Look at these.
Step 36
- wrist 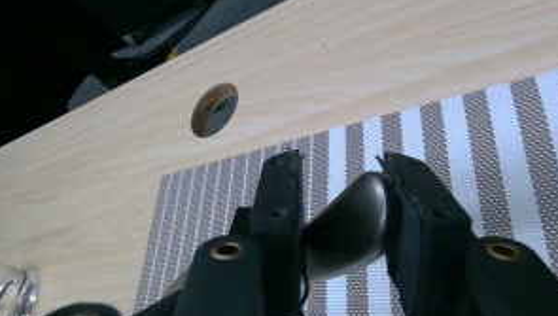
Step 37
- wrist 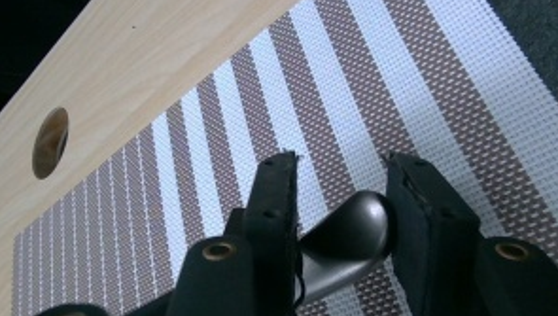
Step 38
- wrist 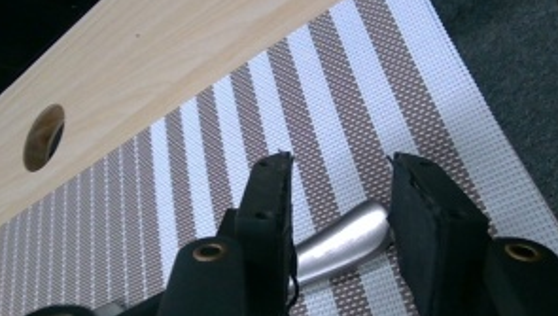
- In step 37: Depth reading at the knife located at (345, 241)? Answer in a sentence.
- In camera coordinates, the knife located at (345, 241) has a depth of 92 mm.
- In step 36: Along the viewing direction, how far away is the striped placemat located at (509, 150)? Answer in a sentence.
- Seen from the camera, the striped placemat located at (509, 150) lies at a depth of 183 mm.
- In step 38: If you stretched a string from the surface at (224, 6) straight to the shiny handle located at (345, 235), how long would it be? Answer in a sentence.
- The surface at (224, 6) and the shiny handle located at (345, 235) are 146 mm apart.
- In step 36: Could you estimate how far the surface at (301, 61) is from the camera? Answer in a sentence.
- Looking through the camera, the surface at (301, 61) is about 295 mm away.
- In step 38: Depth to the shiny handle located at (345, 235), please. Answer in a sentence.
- The scene depth at the shiny handle located at (345, 235) is 138 mm.
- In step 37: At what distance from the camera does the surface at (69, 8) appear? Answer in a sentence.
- The camera is separated from the surface at (69, 8) by 1562 mm.
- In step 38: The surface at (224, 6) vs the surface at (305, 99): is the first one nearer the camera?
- no
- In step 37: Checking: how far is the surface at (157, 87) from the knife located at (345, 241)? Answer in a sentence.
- The distance of the surface at (157, 87) from the knife located at (345, 241) is about 156 mm.
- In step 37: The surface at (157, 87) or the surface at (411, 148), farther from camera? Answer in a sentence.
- When the surface at (157, 87) and the surface at (411, 148) are compared by camera distance, the farther is the surface at (157, 87).
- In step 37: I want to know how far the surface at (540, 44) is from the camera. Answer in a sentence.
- In camera coordinates, the surface at (540, 44) has a depth of 689 mm.
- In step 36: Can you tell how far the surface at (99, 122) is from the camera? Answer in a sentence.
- The surface at (99, 122) lies at roughly 443 mm from the camera.
